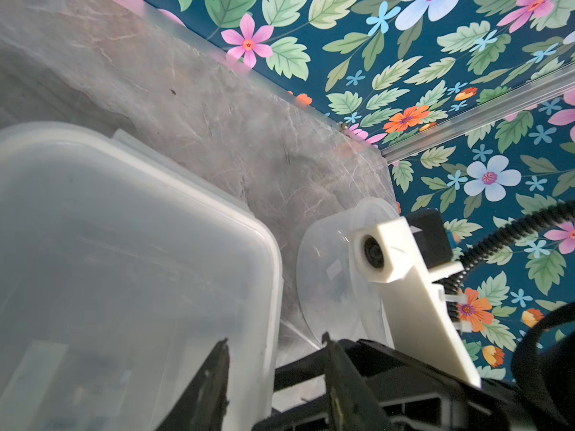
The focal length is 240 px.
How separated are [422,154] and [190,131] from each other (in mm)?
584

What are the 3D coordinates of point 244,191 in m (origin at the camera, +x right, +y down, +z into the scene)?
(-0.043, -0.022, 0.234)

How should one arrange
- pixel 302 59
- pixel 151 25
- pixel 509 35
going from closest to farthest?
1. pixel 151 25
2. pixel 302 59
3. pixel 509 35

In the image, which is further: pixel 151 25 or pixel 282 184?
pixel 282 184

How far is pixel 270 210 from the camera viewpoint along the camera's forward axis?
254 millimetres

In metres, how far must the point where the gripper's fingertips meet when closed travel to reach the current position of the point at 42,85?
0.182

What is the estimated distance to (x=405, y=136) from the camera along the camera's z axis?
21.78 inches

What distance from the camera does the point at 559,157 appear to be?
0.461m

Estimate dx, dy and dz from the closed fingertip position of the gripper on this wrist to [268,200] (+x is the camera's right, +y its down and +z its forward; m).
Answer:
(-0.018, -0.066, 0.162)

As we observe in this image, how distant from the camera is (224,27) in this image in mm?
254

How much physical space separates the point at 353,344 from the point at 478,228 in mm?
538

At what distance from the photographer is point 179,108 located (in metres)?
0.199

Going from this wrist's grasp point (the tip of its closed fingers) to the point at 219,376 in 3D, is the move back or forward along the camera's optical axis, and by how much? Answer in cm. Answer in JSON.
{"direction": "back", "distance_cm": 2.2}

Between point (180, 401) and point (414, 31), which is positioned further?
point (414, 31)

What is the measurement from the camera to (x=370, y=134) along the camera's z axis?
1.633 feet

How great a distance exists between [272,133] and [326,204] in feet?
0.373

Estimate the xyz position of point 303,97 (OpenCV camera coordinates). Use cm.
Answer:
(2.3, -16.4, 36.0)

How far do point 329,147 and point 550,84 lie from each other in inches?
18.11

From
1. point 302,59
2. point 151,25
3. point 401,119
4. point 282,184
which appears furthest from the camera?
point 401,119

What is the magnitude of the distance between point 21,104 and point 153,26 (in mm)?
125

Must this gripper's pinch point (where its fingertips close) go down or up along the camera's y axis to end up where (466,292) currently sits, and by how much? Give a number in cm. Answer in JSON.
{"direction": "down", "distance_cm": 11.1}

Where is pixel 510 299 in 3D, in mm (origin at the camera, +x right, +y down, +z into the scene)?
(452, 159, 501)

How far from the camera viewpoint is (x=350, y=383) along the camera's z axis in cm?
7.3

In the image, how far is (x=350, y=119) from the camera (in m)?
0.446

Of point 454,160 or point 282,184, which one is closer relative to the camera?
point 282,184

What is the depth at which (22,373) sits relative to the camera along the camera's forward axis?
98 mm

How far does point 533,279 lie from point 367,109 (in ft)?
1.472
